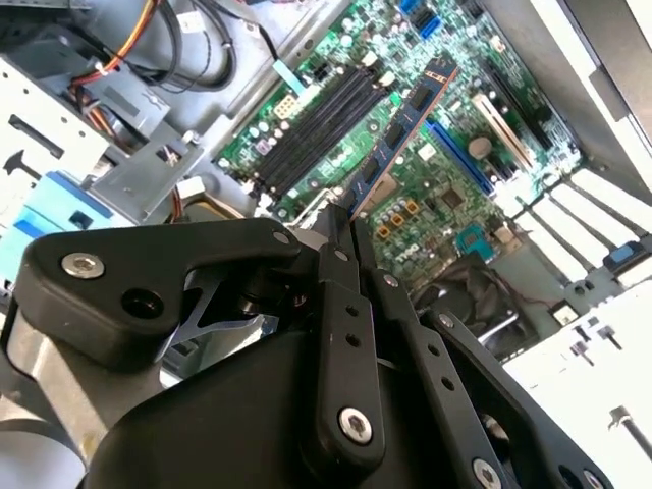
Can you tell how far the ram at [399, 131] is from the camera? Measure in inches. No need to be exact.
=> 6 inches.
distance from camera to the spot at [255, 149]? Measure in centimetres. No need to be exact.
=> 36 centimetres.
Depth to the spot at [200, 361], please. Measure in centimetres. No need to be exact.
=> 32 centimetres.
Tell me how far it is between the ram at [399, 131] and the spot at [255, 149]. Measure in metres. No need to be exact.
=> 0.24 metres.
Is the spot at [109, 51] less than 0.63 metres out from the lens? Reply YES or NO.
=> YES.
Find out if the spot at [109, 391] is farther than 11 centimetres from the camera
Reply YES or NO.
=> NO.
